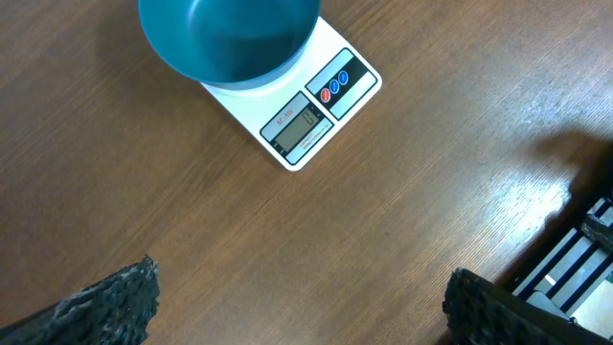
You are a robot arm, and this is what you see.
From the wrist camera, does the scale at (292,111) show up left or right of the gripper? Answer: left
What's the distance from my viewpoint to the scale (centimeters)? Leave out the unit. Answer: 35.3
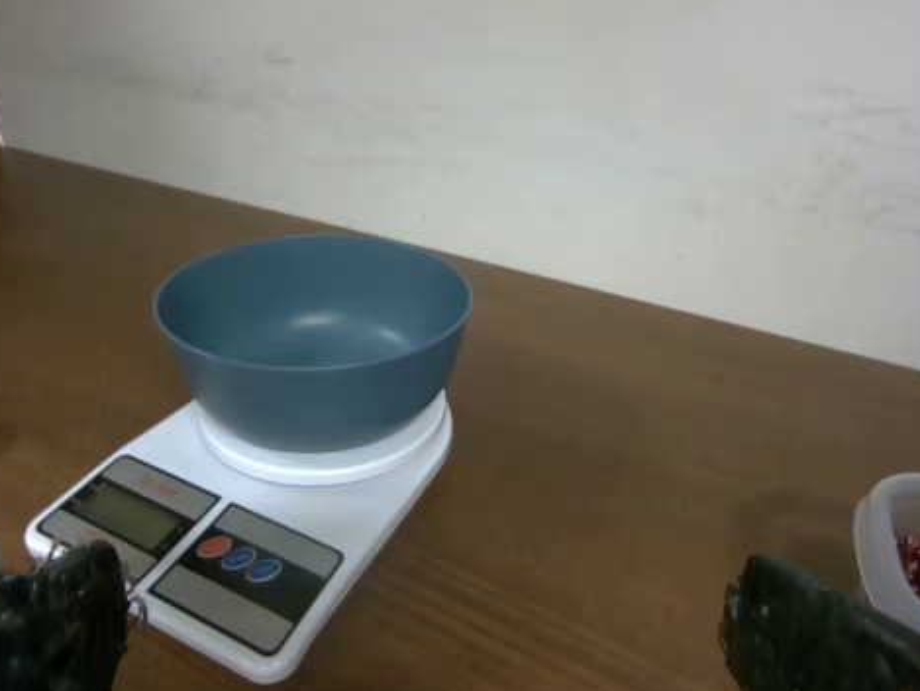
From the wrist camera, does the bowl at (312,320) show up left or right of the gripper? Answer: left
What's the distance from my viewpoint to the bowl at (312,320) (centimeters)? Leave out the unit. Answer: 42.4
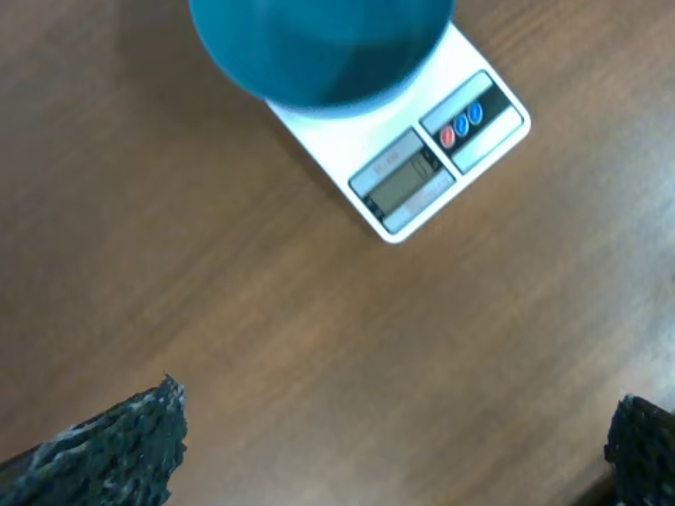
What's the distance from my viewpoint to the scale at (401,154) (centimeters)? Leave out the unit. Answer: 35.8
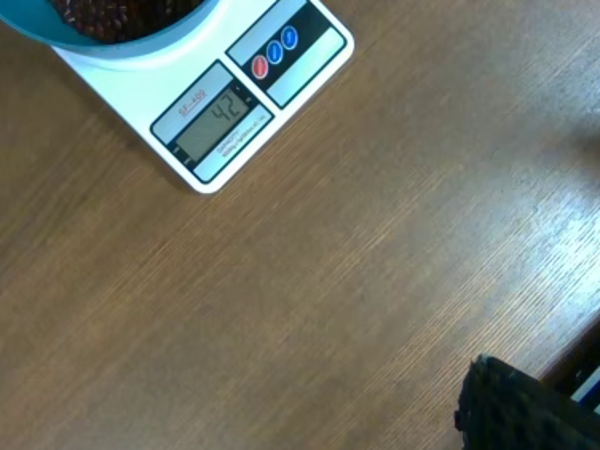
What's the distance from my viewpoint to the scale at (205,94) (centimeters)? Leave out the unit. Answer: 35.2
